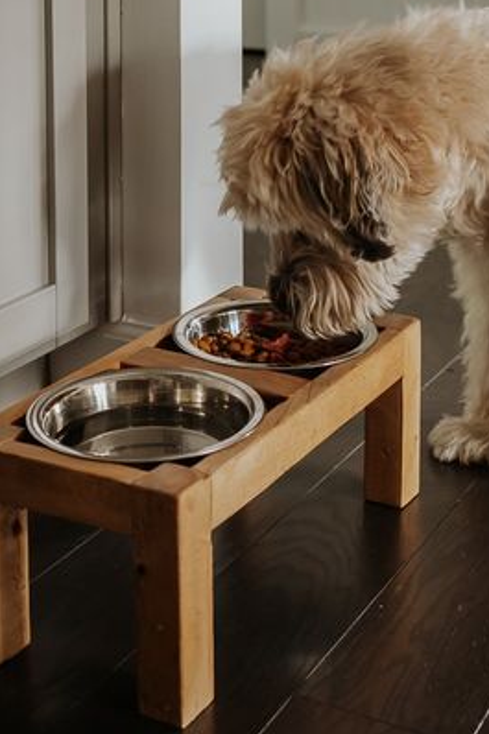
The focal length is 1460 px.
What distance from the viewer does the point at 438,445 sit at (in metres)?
2.43

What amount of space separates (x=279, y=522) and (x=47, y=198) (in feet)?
2.07

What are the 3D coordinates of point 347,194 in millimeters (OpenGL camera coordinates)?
(131, 219, -1837)

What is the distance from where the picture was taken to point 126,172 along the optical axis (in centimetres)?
253

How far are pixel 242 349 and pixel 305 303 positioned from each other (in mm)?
146

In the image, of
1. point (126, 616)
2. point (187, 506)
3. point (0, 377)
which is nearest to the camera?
point (187, 506)

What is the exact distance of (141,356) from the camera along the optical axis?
6.71 feet

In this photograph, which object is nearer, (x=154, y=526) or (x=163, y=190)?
(x=154, y=526)

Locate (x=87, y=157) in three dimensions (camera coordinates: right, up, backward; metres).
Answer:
(-0.26, 0.35, -2.44)

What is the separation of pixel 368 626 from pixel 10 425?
1.74 feet

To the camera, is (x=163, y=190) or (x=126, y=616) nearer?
(x=126, y=616)

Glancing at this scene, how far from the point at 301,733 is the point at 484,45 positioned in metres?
0.96

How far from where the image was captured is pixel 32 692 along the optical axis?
1.74m

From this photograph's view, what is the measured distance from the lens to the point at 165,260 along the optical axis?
2.56m

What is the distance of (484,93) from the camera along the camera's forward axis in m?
1.95

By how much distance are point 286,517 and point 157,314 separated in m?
0.54

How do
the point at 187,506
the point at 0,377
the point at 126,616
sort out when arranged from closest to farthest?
the point at 187,506 → the point at 126,616 → the point at 0,377

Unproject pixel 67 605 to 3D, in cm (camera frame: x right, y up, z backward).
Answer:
(-23, -31, -195)

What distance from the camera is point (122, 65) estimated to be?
8.11 ft

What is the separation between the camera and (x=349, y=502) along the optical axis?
226 cm

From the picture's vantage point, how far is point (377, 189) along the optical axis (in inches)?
72.1

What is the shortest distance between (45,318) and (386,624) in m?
0.78

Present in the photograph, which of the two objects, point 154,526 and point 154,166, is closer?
point 154,526
